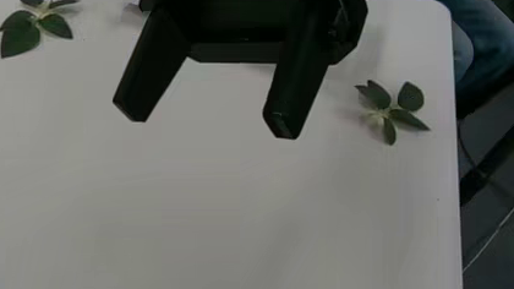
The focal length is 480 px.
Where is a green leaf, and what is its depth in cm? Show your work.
Position in the image: (409, 97)
Edge pixels: (400, 92), (423, 103)
Apparent size = √((423 − 400)² + (103 − 92)²) = 25 px
Physical size ≈ 3.7 cm
Depth = focal length × physical size ÷ apparent size = 480 × 3.7 ÷ 25 = 71.0 cm
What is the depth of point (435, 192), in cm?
56.8
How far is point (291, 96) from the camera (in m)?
0.203
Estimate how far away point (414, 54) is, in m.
0.792
